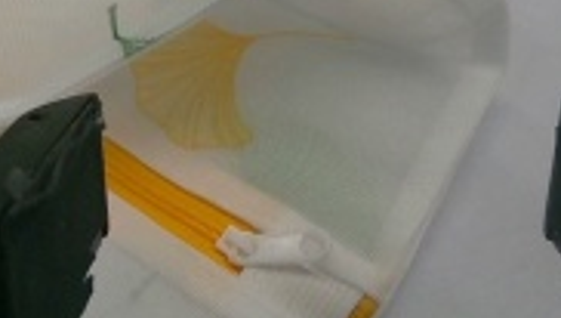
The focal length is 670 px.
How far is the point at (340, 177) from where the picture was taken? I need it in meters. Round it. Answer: 0.17 meters
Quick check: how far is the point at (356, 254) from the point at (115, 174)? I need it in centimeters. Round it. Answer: 6 centimeters
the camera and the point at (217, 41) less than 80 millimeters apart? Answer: no
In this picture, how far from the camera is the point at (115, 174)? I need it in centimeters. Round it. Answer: 16 centimeters
